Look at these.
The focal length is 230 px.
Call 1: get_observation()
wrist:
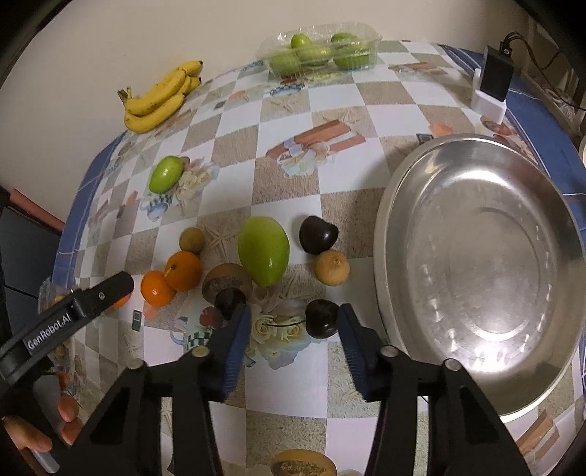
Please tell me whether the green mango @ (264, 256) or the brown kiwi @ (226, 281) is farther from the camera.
The brown kiwi.

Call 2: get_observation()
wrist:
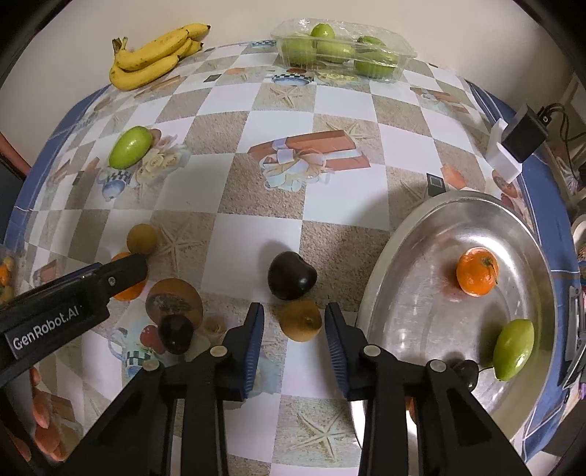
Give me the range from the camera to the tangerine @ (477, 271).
4.6 inches.

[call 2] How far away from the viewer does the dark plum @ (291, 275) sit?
5.1 inches.

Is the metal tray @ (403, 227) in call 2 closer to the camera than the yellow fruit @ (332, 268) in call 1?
Yes.

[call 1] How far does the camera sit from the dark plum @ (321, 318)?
5.6 inches.

